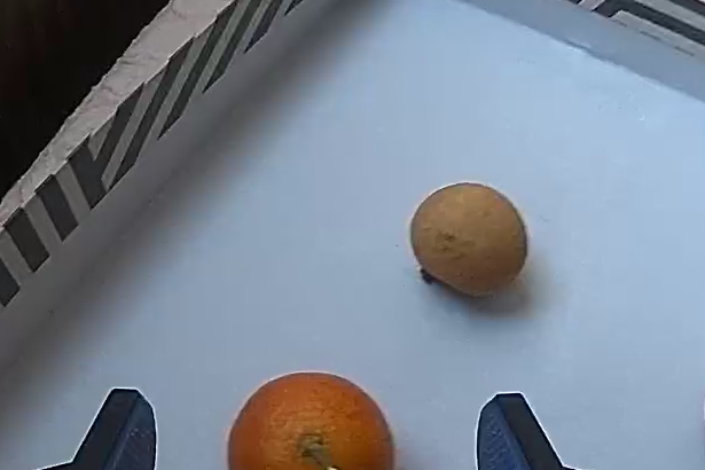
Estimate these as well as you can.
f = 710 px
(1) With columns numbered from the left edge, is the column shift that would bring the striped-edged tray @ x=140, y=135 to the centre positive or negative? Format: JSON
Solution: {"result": "positive"}
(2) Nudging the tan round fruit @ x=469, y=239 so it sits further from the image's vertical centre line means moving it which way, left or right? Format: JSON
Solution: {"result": "right"}
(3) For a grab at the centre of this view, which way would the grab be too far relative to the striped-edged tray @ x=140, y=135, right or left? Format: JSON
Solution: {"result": "right"}
